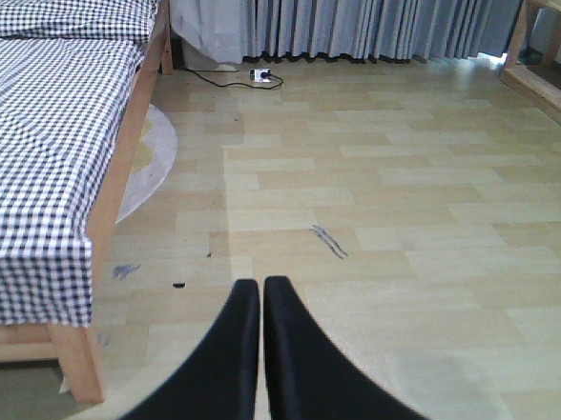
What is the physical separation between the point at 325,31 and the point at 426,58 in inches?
34.74

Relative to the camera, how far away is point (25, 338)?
3.043 ft

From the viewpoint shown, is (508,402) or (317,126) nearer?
(508,402)

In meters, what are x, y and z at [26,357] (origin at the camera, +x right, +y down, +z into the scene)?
(-0.518, 0.301, 0.961)

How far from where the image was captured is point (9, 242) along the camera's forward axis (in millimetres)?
806

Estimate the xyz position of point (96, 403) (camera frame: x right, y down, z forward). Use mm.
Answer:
(-413, 435, 1071)

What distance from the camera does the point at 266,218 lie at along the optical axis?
4.715ft

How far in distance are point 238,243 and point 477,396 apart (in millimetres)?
707

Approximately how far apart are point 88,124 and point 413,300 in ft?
2.966

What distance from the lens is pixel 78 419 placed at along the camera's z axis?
1.041 meters

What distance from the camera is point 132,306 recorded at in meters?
1.311

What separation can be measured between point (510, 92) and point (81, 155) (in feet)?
8.372

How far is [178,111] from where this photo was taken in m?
2.033

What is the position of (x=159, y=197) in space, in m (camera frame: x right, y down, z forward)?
(-0.386, -0.040, 1.497)

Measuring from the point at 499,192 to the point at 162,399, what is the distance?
1754mm

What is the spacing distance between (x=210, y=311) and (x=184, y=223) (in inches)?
14.37

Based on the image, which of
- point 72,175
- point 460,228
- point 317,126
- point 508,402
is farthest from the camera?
point 317,126

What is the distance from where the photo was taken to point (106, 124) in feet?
3.789

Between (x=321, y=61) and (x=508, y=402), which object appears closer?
(x=508, y=402)

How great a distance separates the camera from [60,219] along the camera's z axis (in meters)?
0.838

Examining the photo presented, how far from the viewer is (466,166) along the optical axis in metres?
1.778

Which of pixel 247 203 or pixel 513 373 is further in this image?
pixel 247 203

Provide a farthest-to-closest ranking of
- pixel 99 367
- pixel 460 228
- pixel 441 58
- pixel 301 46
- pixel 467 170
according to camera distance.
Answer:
pixel 441 58 > pixel 301 46 > pixel 467 170 > pixel 460 228 > pixel 99 367
